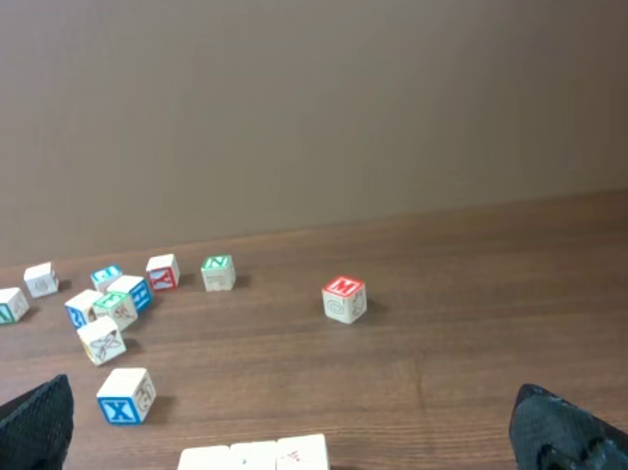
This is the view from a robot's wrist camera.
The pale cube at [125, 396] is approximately 4.4 cm in width.
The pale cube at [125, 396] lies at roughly 33.7 cm from the camera.
